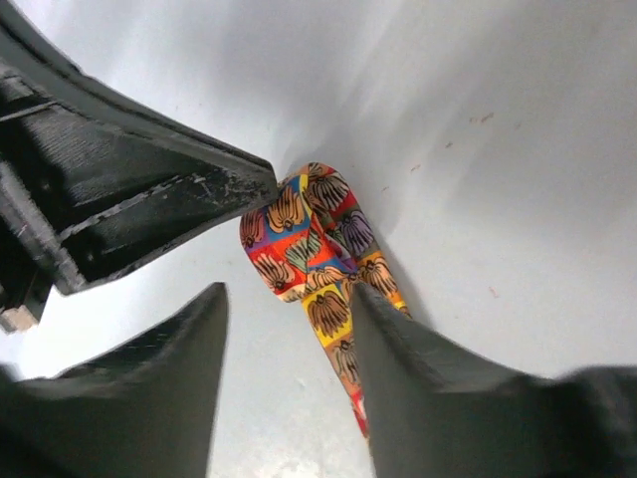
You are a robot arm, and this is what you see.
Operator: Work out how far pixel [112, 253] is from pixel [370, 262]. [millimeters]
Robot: 103 millimeters
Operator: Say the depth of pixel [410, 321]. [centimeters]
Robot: 10.6 centimeters
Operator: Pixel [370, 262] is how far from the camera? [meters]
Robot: 0.185 meters
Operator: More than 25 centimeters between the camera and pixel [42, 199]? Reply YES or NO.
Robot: NO
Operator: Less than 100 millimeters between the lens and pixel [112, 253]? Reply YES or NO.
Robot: NO
